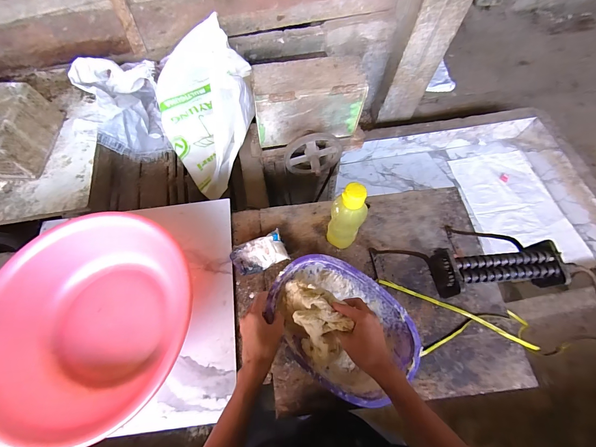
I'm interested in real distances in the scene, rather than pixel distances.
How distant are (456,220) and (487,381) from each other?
14.19 inches

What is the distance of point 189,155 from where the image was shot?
43.83 inches

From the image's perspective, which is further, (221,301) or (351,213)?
(221,301)

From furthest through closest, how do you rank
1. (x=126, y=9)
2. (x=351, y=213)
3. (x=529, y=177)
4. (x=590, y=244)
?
(x=529, y=177) > (x=590, y=244) > (x=126, y=9) > (x=351, y=213)

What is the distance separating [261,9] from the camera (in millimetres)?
1382

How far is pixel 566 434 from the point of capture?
4.213 feet

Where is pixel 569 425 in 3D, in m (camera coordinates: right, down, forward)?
(1.170, 0.873, 1.297)

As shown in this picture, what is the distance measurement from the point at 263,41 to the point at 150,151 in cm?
79.5

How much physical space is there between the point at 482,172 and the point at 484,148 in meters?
0.157

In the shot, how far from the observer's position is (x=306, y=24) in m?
1.503

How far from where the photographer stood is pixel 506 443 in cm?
129.9

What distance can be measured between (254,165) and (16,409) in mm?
858

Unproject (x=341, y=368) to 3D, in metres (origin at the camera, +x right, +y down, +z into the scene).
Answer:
(0.084, 0.286, 0.572)

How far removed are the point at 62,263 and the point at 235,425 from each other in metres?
0.520

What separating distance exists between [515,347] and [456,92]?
6.863 feet

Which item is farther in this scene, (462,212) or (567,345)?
(567,345)

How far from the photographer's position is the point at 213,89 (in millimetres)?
1014

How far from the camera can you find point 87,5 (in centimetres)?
117.3

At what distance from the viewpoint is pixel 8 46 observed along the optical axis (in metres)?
1.217

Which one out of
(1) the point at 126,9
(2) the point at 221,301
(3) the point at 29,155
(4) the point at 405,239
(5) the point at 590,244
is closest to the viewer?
(2) the point at 221,301

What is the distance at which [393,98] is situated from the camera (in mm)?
1786

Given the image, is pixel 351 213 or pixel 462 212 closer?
pixel 351 213

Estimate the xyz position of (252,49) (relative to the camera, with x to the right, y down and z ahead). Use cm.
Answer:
(-23.6, -88.3, 145.9)
